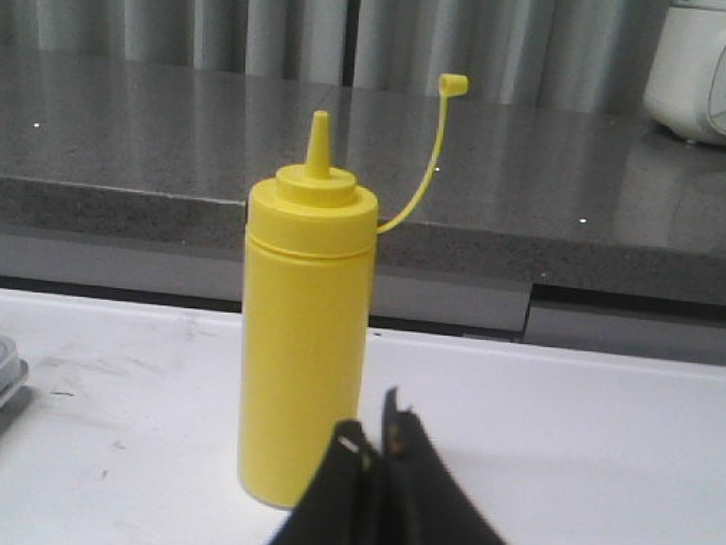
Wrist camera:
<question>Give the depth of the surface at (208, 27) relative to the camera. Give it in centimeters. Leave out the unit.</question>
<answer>108.1</answer>
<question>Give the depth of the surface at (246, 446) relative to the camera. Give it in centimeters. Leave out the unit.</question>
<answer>36.5</answer>
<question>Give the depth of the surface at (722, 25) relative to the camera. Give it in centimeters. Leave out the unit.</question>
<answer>80.2</answer>
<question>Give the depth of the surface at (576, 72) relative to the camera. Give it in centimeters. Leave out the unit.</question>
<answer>110.3</answer>
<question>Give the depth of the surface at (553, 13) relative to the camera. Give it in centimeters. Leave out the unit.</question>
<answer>107.6</answer>
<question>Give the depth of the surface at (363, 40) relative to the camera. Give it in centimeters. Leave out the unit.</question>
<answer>107.5</answer>
